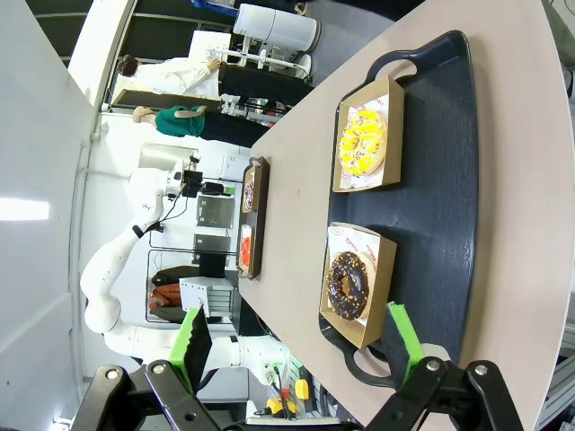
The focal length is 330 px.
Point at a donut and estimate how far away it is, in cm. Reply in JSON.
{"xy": [352, 271], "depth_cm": 41.8}
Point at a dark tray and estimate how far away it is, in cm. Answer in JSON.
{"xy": [426, 213], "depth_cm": 34.0}
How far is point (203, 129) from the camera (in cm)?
282.2
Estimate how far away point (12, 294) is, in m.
1.982
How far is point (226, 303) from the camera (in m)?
2.179
